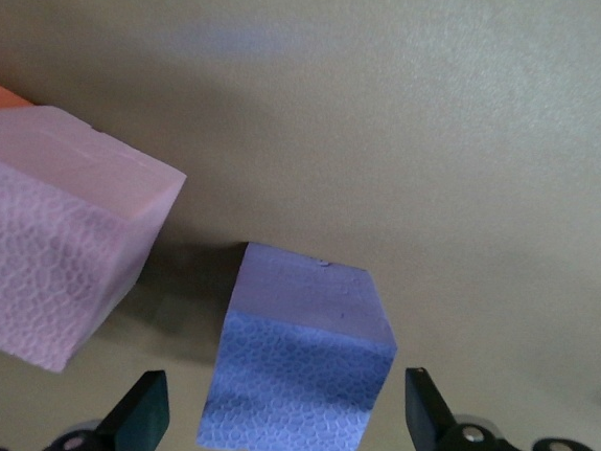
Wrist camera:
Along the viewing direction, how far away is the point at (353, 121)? 16.5 cm.
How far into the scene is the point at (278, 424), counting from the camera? 14.0 cm.
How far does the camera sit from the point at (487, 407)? 21.6 cm.
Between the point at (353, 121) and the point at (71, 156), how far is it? 10.3 cm.
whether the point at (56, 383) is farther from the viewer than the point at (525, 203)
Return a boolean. True
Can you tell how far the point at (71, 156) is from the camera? 13.3 cm.
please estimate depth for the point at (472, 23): 15.3 cm.
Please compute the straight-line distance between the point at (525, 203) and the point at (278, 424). 13.9 cm.
